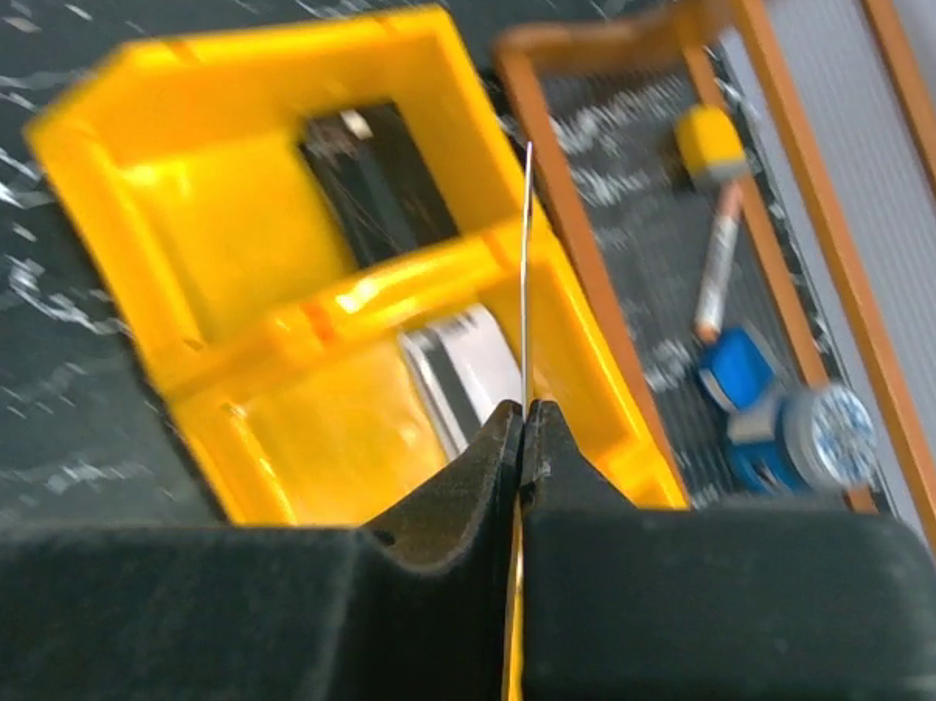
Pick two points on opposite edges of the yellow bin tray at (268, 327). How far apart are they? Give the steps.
Actual span ≈ 18.2 cm
Opposite edges: (134, 339), (509, 148)
Apparent span = √((509 − 134)² + (339 − 148)²) = 421 px
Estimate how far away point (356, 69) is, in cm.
31.6
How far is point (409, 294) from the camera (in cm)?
28.4
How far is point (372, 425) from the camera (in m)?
0.34
